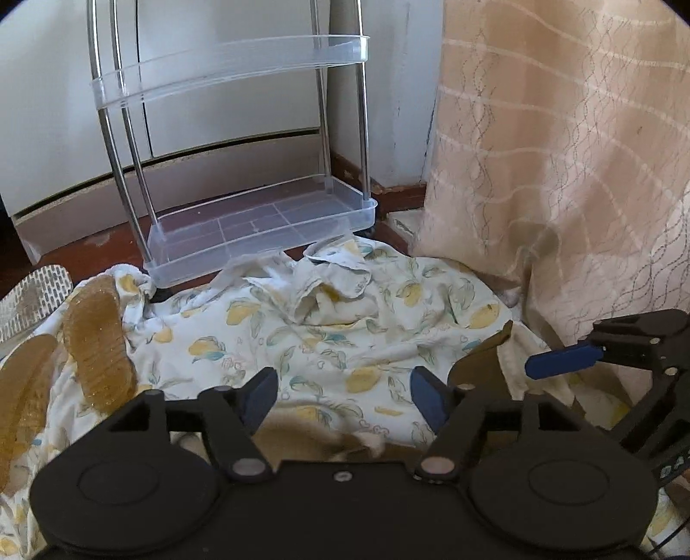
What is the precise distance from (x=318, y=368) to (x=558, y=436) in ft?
0.877

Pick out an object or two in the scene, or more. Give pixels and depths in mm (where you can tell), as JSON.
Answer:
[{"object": "lemon-print cloth", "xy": [322, 335], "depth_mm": 351}, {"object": "beige curtain", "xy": [561, 173], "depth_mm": 316}, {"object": "clear plastic shelf rack", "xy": [258, 225]}]

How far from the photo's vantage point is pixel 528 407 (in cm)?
7.8

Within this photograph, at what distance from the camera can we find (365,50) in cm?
31.5

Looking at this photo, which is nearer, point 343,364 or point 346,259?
point 343,364

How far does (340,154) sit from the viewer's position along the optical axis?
65.9 cm

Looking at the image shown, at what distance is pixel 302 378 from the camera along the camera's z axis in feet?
1.021

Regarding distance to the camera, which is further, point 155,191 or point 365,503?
point 155,191

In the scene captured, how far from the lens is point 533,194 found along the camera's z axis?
343 mm

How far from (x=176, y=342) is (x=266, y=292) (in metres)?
0.128

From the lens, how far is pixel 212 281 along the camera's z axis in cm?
40.7

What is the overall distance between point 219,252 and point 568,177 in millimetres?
451

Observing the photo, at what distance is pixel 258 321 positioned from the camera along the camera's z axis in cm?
35.3

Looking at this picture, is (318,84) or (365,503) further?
(318,84)

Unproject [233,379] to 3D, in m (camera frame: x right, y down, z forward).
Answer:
(-0.117, 0.091, 0.315)

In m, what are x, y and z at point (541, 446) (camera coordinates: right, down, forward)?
(0.045, 0.035, 0.057)

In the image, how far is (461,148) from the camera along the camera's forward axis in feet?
0.932

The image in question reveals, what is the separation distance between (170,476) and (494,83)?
1.099 ft
